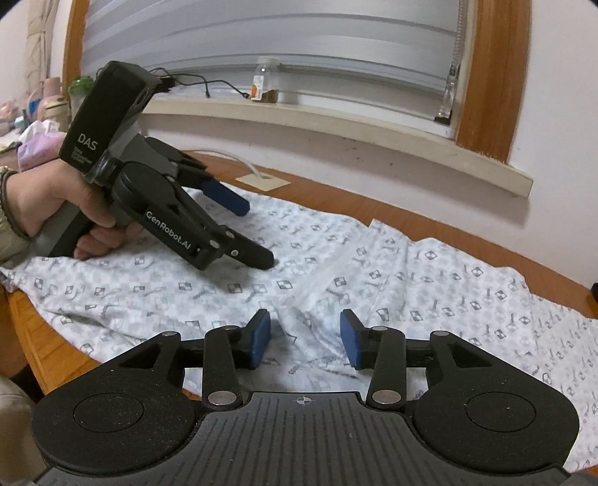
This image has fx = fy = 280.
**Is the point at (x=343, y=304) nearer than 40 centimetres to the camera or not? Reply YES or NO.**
YES

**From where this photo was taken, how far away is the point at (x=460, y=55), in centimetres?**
~28.6 centimetres

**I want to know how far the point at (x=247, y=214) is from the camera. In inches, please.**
~11.5 inches

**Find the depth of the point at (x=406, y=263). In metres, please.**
~0.240 metres

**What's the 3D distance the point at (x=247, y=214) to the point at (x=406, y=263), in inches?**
~6.5 inches

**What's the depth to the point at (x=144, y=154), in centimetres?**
~17.9 centimetres

